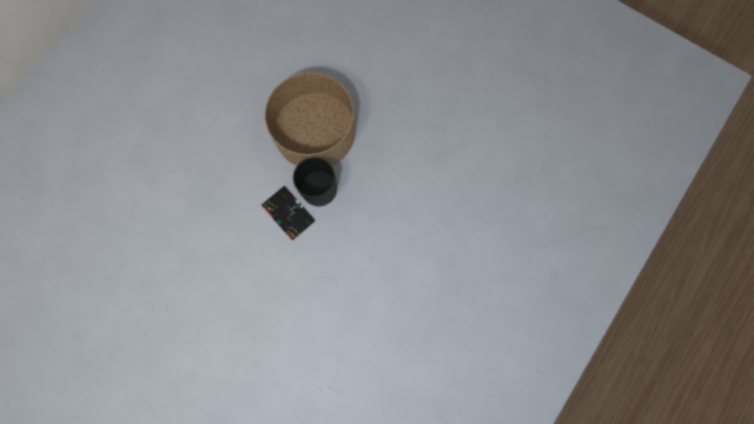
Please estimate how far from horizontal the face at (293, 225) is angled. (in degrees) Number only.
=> 0
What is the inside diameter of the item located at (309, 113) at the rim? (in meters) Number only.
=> 0.14
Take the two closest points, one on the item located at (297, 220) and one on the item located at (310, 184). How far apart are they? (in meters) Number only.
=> 0.01
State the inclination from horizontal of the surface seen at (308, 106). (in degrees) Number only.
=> 0
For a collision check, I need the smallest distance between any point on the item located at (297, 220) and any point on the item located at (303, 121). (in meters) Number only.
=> 0.04
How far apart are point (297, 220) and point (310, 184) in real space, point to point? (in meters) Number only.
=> 0.07
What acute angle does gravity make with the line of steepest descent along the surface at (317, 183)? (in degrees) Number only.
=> 90
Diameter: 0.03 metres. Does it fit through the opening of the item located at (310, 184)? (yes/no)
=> Yes.
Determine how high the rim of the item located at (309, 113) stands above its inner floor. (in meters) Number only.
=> 0.07
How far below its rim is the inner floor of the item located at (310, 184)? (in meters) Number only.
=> 0.06
